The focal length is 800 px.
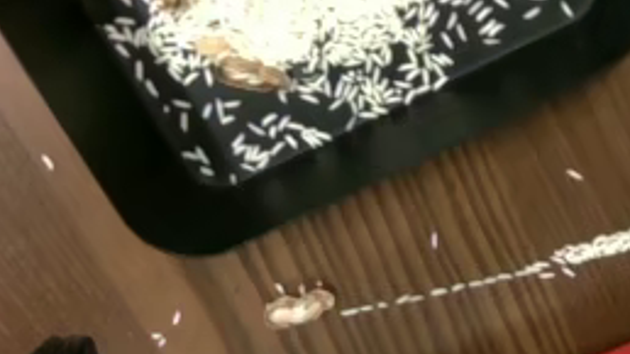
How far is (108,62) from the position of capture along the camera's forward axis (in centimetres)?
29.7

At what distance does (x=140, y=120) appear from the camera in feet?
0.990

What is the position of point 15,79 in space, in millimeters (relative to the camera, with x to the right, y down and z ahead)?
(-103, -36, 309)

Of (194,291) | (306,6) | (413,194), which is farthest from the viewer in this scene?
(194,291)

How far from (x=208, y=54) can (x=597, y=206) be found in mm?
157

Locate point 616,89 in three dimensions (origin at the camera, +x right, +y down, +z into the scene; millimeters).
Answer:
(113, -33, 283)

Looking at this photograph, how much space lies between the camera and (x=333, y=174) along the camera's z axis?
290 mm

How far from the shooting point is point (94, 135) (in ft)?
0.919

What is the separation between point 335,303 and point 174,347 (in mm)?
65

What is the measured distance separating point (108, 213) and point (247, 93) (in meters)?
0.072

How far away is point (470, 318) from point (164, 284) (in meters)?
0.119

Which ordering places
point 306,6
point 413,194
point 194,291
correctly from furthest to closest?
point 194,291 > point 413,194 > point 306,6

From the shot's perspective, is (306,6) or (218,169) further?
(218,169)

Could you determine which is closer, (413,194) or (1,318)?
(413,194)

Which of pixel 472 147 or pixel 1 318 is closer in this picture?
pixel 472 147

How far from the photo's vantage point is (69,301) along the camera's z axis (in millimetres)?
336

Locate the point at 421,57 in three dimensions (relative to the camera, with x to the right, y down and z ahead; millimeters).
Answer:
(38, -43, 284)

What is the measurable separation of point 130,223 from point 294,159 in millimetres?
60

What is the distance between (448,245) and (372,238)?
0.030 m

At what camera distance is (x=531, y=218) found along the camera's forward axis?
304 millimetres

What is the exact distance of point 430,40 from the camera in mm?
282

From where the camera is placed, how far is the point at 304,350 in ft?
1.093

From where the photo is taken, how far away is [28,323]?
1.119 feet
